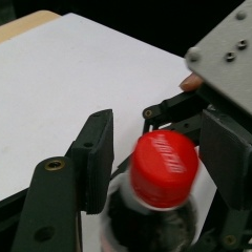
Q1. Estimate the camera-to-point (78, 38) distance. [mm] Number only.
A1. 520

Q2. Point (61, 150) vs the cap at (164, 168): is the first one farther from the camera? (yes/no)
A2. Yes

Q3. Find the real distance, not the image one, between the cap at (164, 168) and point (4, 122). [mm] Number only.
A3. 328

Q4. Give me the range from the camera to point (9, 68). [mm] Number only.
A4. 433

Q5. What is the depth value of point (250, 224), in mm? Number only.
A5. 124

